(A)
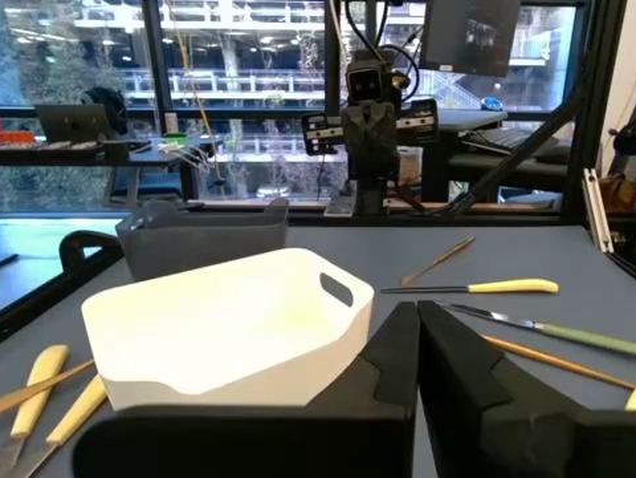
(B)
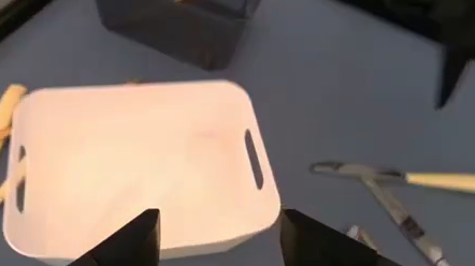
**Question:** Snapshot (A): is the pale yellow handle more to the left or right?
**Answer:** Left.

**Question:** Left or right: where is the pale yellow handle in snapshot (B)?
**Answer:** Right.

